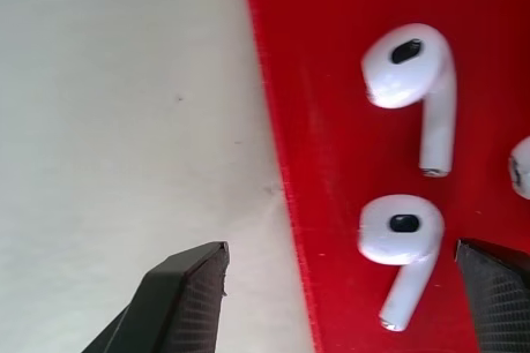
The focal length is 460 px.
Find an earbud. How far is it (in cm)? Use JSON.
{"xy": [408, 67], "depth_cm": 9.1}
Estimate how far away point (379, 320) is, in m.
0.111
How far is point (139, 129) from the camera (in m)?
0.117
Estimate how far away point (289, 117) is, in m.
0.108
